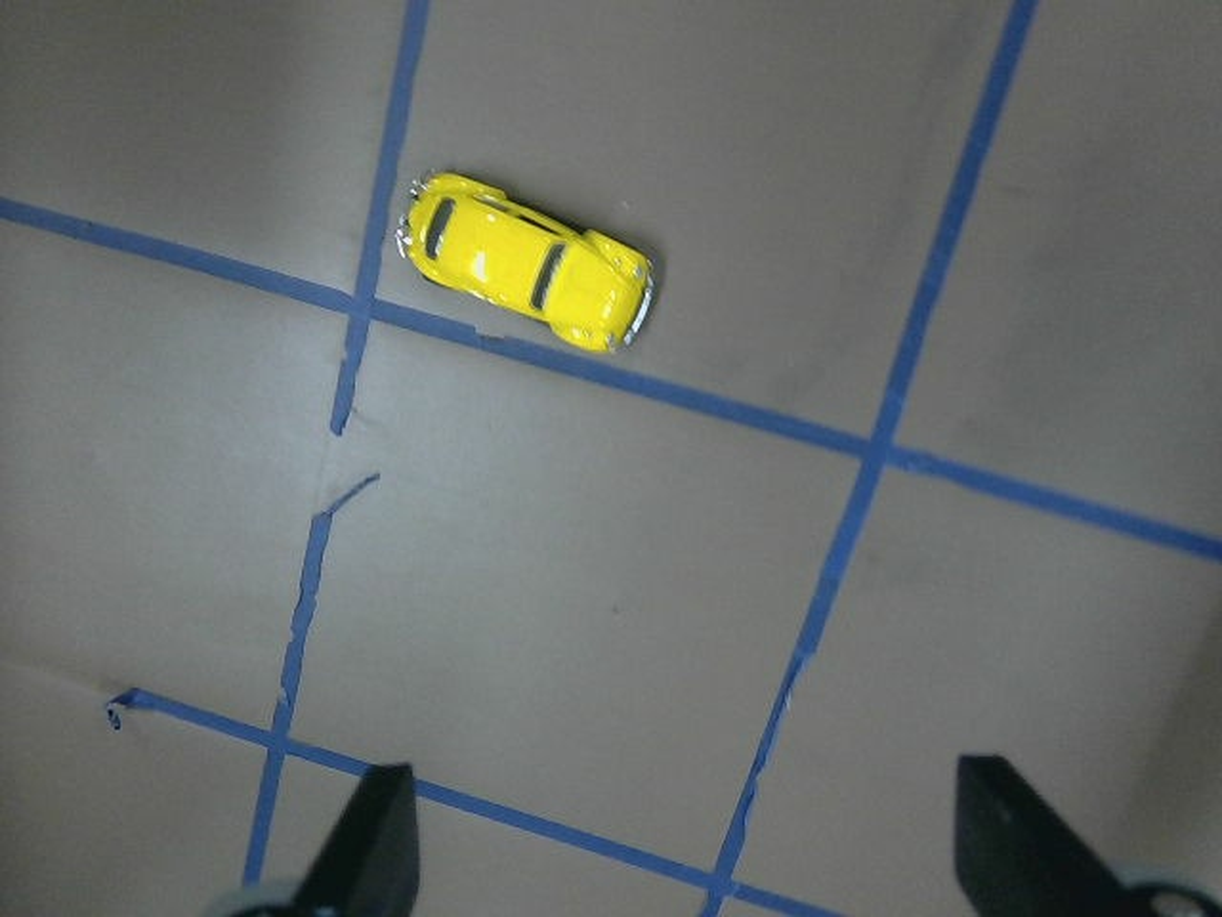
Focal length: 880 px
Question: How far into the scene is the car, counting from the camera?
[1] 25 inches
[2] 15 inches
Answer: 2

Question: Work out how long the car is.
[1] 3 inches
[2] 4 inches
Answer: 2

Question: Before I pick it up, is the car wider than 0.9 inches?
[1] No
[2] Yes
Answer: 2

